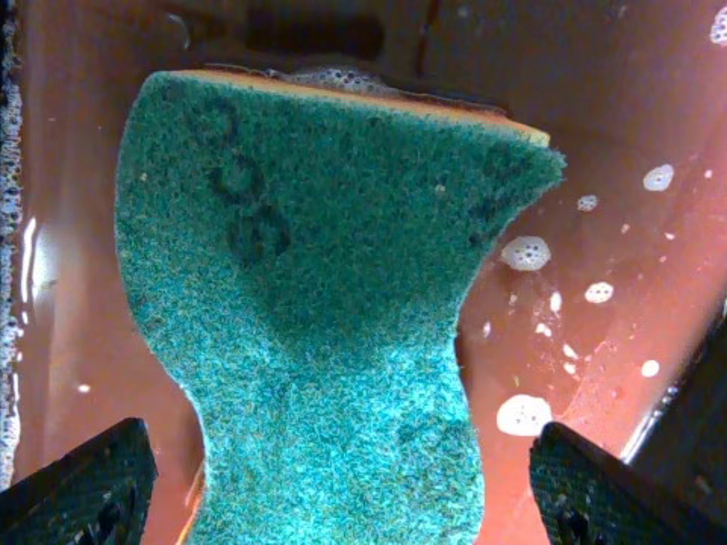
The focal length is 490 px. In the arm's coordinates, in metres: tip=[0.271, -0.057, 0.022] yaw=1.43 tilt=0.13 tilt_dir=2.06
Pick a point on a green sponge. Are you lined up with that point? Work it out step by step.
Green sponge: at (317, 203)
Spot straight below the gripper: (337, 441)
Gap right in the image ≈ -0.003 m
Gap up in the image ≈ 0.047 m
Image right, in the arm's axes = (cos(yaw), sin(yaw)) = (cos(1.43), sin(1.43)) = (0.140, 0.990)
Image up, in the arm's axes = (-sin(yaw), cos(yaw)) = (-0.990, 0.140)
Move = gap right × image right + gap up × image up = -0.003 × (0.140, 0.990) + 0.047 × (-0.990, 0.140) = (-0.047, 0.004) m
New position = tip + move = (0.271, -0.057) + (-0.047, 0.004) = (0.224, -0.053) m
Distance to move = √((-0.047)² + 0.004²) = 0.047 m
Lined up (within 0.02 m)? 0.047 ≥ 0.02, so no
